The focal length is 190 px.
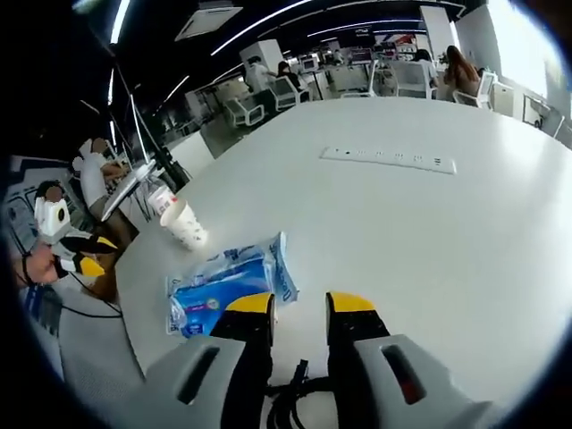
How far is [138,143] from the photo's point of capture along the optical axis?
407mm

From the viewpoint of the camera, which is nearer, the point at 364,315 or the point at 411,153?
the point at 364,315

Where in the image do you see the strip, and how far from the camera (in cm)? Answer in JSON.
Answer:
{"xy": [389, 159], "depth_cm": 33.0}

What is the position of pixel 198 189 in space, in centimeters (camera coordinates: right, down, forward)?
(-28.4, -6.0, 51.2)

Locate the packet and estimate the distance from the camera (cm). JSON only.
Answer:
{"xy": [223, 284], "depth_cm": 18.9}

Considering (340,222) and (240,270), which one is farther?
(340,222)

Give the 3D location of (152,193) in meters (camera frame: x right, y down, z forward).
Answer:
(-0.260, -0.029, 0.276)

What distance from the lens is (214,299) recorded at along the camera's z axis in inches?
7.29

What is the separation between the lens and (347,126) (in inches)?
20.13

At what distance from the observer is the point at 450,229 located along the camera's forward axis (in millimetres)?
185

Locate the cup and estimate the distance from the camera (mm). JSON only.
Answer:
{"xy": [186, 223], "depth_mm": 272}

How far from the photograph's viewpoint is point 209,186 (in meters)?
0.496

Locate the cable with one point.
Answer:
[288,402]

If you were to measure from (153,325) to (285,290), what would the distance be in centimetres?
25.1

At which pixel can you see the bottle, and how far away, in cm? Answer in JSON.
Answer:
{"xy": [161, 198], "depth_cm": 28.7}

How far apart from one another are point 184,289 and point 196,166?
1.947m

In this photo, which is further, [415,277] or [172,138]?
[172,138]

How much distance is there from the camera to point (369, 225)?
0.239 m

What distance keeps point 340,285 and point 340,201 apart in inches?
5.43

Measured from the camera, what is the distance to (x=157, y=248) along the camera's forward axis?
1.170ft

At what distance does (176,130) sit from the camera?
155.76 inches

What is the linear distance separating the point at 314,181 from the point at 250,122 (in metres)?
2.792
